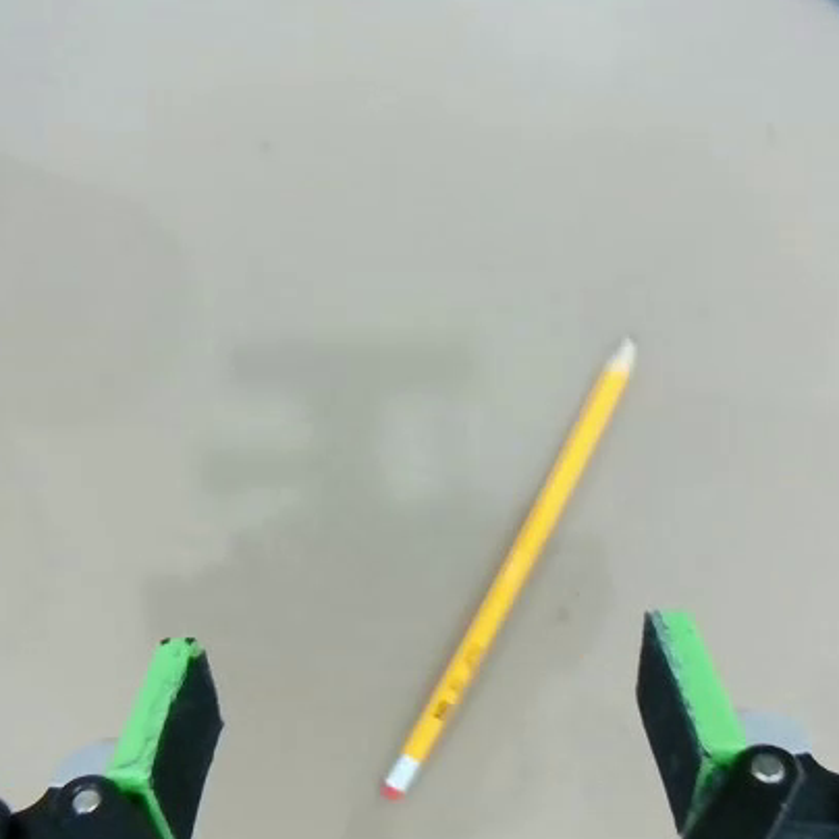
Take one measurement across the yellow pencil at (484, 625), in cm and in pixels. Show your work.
Physical size ≈ 18.8 cm
Edges: (392, 799), (634, 344)
Apparent size = sqrt((634 - 392)^2 + (799 - 344)^2) = 515 px
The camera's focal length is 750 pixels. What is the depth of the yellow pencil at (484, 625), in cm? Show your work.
Distance from the camera = focal length * physical size / apparent size = 750 * 18.8 / 515 = 27.4 cm
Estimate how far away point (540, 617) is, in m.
0.263
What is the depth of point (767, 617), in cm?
27.7
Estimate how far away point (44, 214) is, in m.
0.229
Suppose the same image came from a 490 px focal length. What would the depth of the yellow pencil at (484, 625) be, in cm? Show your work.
Distance from the camera = focal length * physical size / apparent size = 490 * 18.8 / 515 = 17.9 cm
